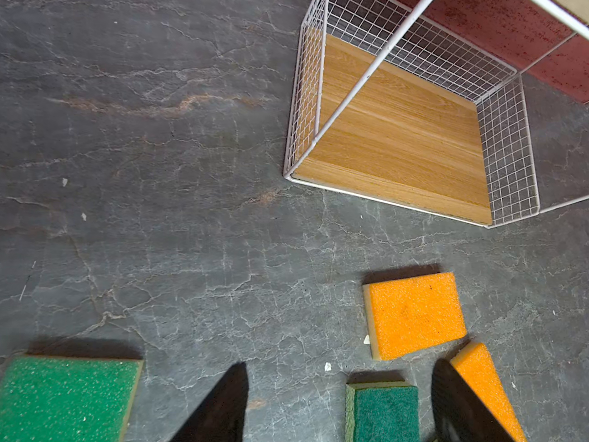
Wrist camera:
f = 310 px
> For alignment with the green sponge at x=55, y=429, how should the TCP move across and up or down in its own frame, in millimeters? Roughly is fine.
left 171; down 109
> Approach-axis distance from fingertips to the green sponge at x=55, y=429, please. Use millimeters. Roughly is fine. Leave out the unit.
49
